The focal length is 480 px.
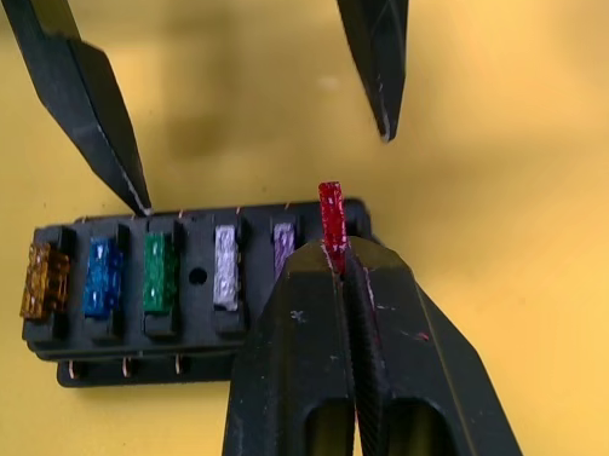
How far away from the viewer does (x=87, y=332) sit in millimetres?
115

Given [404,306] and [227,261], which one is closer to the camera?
[404,306]

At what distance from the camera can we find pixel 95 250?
4.61 inches

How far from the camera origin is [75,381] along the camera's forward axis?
0.131 m

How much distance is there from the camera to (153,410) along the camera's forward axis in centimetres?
13.8

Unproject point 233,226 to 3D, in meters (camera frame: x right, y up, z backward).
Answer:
(-0.018, 0.000, -0.115)

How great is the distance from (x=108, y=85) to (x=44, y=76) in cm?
1.6

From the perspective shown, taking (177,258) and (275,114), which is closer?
(177,258)

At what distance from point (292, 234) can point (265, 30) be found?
0.096 metres

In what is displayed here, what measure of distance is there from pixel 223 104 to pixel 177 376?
0.092 meters

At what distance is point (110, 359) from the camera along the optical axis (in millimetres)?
124

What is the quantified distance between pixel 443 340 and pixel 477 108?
0.117 m

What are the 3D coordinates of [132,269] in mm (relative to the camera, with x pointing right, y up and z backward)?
(-45, -11, -122)

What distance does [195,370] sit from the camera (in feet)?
0.430

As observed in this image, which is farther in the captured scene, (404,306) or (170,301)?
(170,301)

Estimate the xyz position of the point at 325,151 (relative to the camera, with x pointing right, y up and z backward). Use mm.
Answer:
(7, 26, -159)

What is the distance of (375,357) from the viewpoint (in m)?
0.063

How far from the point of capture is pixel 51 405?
0.456 feet

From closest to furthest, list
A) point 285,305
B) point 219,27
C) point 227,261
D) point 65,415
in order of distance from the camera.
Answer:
1. point 285,305
2. point 227,261
3. point 65,415
4. point 219,27

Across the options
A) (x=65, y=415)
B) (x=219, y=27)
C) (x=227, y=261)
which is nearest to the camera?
(x=227, y=261)

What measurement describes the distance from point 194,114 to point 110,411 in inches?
3.93

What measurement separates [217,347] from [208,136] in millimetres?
78

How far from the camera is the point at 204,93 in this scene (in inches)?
6.59
